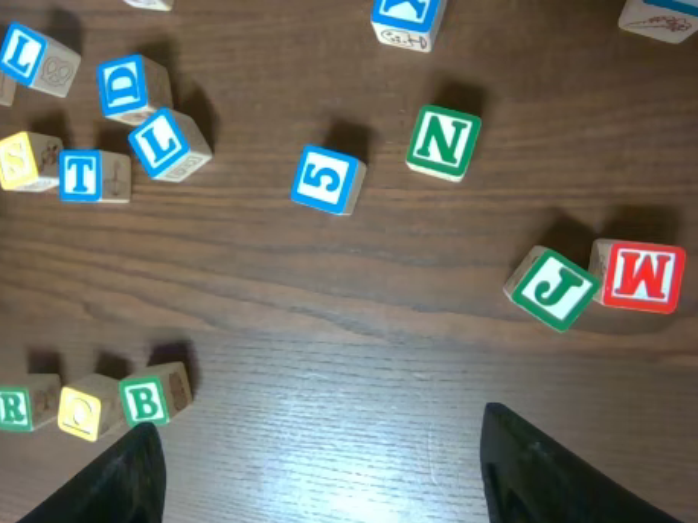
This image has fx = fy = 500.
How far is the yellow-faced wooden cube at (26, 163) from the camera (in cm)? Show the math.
Real span ~ 3.7 cm
Edge pixels: (26, 131), (26, 191)
Span in the image = 191 - 131 = 60 px
Distance from the camera = focal length * real span / span in the image = 500 * 3.7 / 60 = 30.8 cm
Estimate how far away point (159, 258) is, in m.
0.322
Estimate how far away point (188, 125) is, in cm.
29.1
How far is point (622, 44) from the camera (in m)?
0.241
